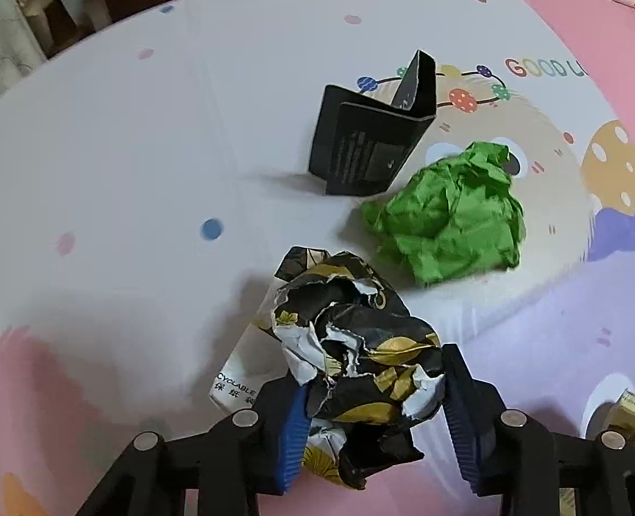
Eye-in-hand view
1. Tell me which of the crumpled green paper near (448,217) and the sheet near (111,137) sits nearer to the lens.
The crumpled green paper
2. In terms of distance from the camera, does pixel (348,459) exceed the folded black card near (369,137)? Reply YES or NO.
NO
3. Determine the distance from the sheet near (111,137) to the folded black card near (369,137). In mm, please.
148 mm
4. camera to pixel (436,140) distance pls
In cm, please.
17.0 cm
